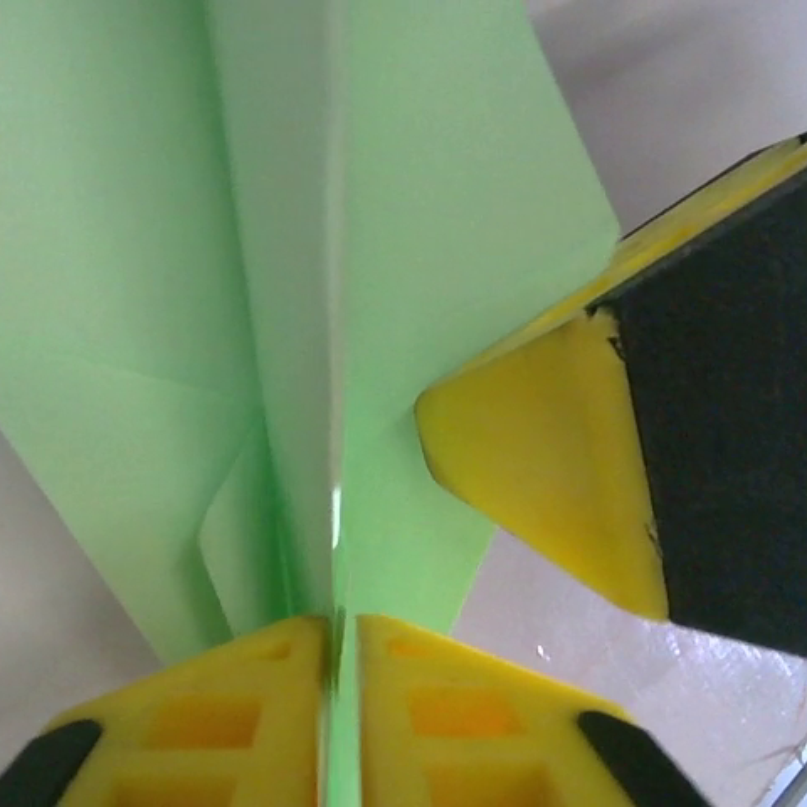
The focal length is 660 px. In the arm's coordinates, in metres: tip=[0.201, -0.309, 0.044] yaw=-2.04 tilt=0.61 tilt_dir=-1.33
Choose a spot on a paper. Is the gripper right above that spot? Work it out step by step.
Paper: at (239, 219)
Going straight down, the gripper lands at: (276, 598)
Gap right in the image ≈ -0.005 m
Gap up in the image ≈ 0.063 m
Image right, in the arm's axes = (cos(yaw), sin(yaw)) = (cos(-2.04), sin(-2.04)) = (-0.452, -0.892)
Image up, in the arm's axes = (-sin(yaw), cos(yaw)) = (0.892, -0.452)
Move = gap right × image right + gap up × image up = -0.005 × (-0.452, -0.892) + 0.063 × (0.892, -0.452) = (0.058, -0.024) m
New position = tip + move = (0.201, -0.309) + (0.058, -0.024) = (0.259, -0.333) m
Distance to move = √(0.058² + (-0.024)²) = 0.063 m
Lined up (within 0.02 m)? 0.063 ≥ 0.02, so no
